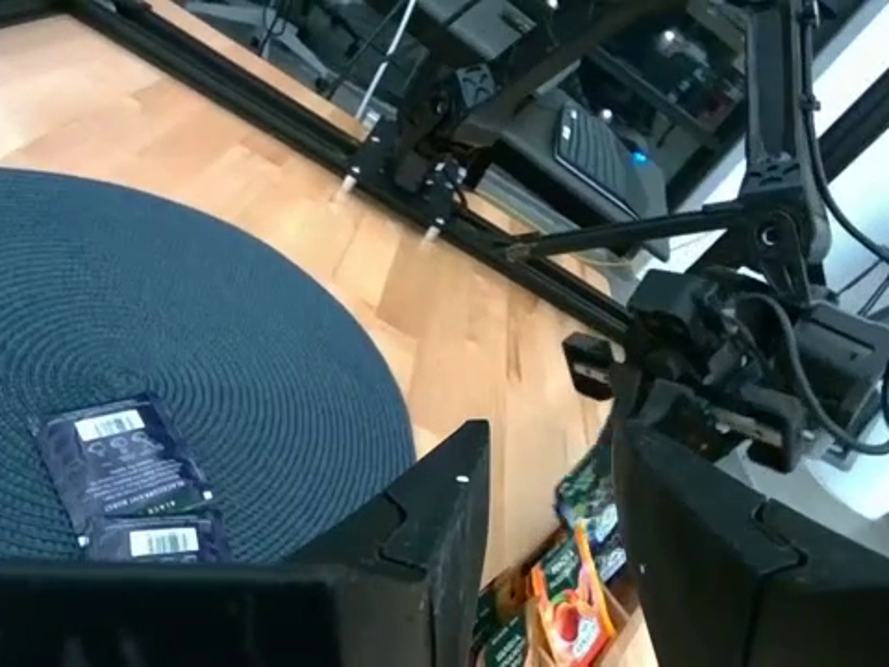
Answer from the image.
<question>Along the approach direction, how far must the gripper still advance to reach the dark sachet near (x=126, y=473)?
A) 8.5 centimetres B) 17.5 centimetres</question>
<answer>B)</answer>
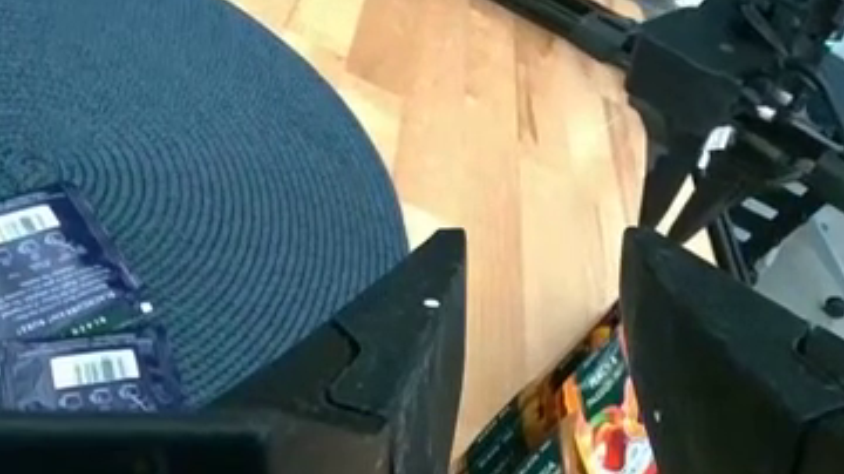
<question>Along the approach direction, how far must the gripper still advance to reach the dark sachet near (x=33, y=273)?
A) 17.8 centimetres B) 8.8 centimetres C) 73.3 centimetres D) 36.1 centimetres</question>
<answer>A)</answer>
